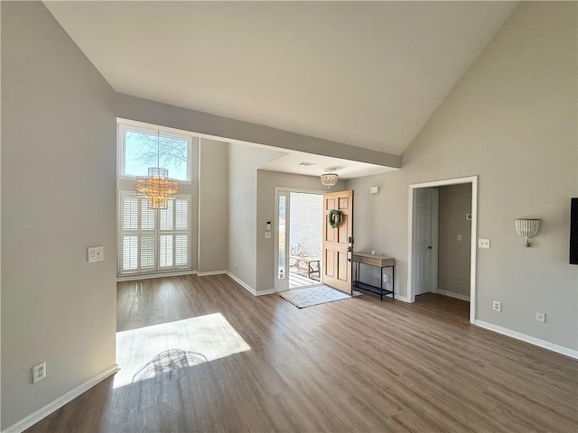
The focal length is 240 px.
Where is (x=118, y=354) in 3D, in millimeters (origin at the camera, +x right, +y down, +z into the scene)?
(-1933, 1574, 2699)

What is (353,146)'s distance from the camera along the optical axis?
4.04 metres

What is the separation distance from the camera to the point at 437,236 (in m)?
5.19

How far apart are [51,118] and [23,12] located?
0.68 m

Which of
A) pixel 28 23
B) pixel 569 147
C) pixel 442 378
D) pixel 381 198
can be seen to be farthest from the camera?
pixel 381 198

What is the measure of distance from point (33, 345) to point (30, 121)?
5.33ft

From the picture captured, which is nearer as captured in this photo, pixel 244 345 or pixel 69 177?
pixel 69 177

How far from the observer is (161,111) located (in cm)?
259

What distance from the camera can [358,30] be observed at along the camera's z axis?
8.05 ft

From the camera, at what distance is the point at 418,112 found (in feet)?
12.8

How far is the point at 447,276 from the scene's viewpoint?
5031mm

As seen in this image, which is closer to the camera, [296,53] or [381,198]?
[296,53]

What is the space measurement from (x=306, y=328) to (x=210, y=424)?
1817mm

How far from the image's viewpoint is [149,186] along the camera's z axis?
480 centimetres

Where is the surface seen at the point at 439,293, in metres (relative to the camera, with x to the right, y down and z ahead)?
(3.24, 1.66, 5.12)

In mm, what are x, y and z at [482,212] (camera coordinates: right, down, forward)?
(2842, -60, 3488)

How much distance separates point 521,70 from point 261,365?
4.84 metres

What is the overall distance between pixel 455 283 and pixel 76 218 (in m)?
6.12

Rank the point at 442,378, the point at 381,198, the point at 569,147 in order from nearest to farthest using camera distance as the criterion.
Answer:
1. the point at 442,378
2. the point at 569,147
3. the point at 381,198

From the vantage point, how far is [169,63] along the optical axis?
2.25 metres

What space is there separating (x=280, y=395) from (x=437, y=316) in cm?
309

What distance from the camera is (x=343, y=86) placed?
300cm

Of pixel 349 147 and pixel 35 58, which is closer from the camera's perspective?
pixel 35 58
